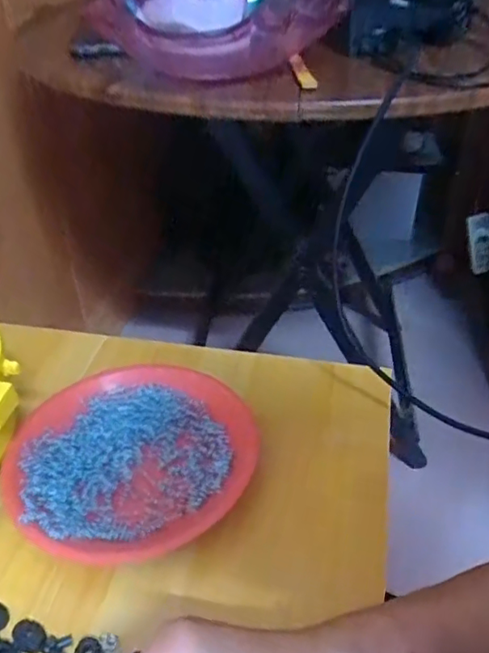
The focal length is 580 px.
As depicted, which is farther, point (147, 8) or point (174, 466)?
point (147, 8)

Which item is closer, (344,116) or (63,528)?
(63,528)

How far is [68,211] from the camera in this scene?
1246mm

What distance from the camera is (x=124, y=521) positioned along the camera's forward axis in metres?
0.429

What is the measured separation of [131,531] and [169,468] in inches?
2.46

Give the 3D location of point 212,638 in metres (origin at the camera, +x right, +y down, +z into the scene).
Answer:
(-0.015, 0.147, 0.267)

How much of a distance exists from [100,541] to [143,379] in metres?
0.161

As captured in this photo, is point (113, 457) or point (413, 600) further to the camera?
point (113, 457)

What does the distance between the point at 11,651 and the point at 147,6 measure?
653 millimetres

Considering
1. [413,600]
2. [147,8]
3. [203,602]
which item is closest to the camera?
[413,600]

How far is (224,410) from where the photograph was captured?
50.1 cm

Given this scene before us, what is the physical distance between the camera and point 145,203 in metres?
1.253

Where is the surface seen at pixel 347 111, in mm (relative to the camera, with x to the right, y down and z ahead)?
(93, -193, 532)

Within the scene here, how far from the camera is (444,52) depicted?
0.732 metres

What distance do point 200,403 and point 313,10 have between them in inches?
18.69

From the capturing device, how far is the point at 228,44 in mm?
557

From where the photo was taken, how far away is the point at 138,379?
1.747 feet

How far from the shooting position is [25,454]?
18.27 inches

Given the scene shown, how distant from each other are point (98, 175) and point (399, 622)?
3.459 feet

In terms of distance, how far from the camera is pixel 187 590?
1.298 feet

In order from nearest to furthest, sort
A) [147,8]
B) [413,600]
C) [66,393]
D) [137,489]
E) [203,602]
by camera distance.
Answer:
[413,600], [203,602], [137,489], [66,393], [147,8]

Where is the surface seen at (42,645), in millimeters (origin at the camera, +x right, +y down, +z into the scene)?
(-129, 204, 366)

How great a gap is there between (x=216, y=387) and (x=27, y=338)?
0.235 metres
